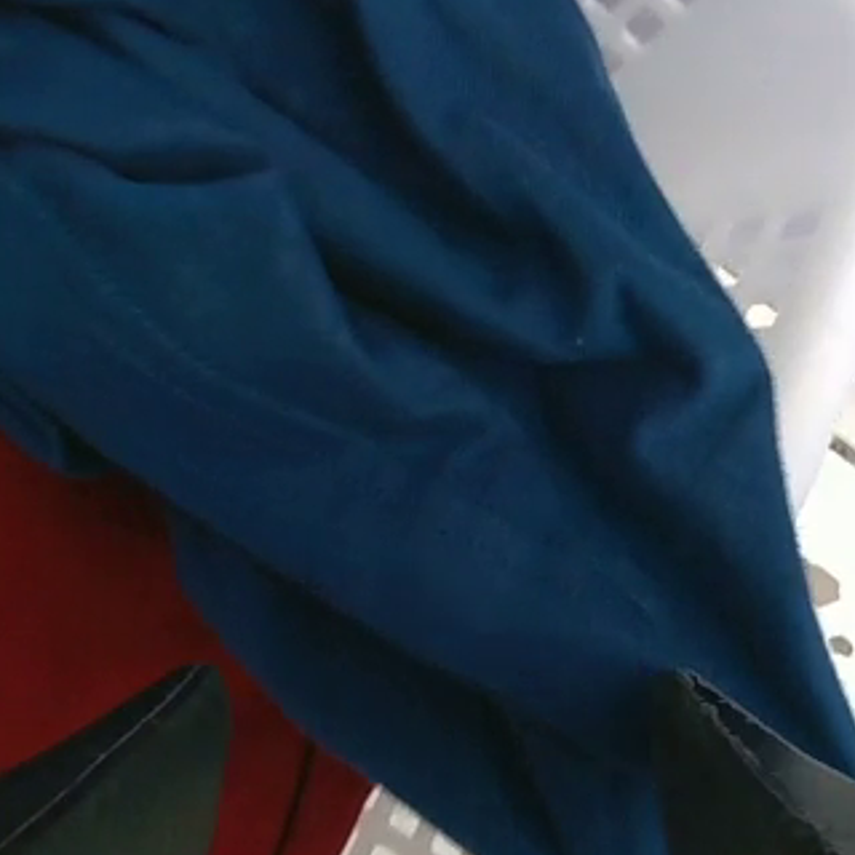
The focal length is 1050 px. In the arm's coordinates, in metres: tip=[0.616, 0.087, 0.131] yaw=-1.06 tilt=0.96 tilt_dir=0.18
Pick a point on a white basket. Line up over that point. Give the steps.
White basket: at (762, 12)
Where the gripper would land: (395, 673)
Error right in the image ~ 0.080 m
Error up in the image ~ 0.128 m
Image right, in the arm's axes = (cos(yaw), sin(yaw)) = (cos(-1.06), sin(-1.06)) = (0.489, -0.872)
Image up, in the arm's axes = (-sin(yaw), cos(yaw)) = (0.872, 0.489)
Move = error right * image right + error up * image up = 0.080 * (0.489, -0.872) + 0.128 * (0.872, 0.489) = (0.151, -0.007) m
Target = tip + move = (0.616, 0.087) + (0.151, -0.007) = (0.767, 0.080) m
Distance to move = sqrt(0.151**2 + (-0.007)**2) = 0.151 m
Already lined up (within 0.02 m)? 0.151 >= 0.02, so no
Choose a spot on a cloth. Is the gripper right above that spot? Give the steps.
Cloth: at (241, 169)
Where the gripper would land: (395, 673)
Error right in the image ~ -0.026 m
Error up in the image ~ 0.074 m
Image right, in the arm's axes = (cos(yaw), sin(yaw)) = (cos(-1.06), sin(-1.06)) = (0.489, -0.872)
Image up, in the arm's axes = (-sin(yaw), cos(yaw)) = (0.872, 0.489)
Move = error right * image right + error up * image up = -0.026 * (0.489, -0.872) + 0.074 * (0.872, 0.489) = (0.052, 0.059) m
Target = tip + move = (0.616, 0.087) + (0.052, 0.059) = (0.668, 0.146) m
Distance to move = sqrt(0.052**2 + 0.059**2) = 0.079 m
Lined up (within 0.02 m)? 0.079 >= 0.02, so no
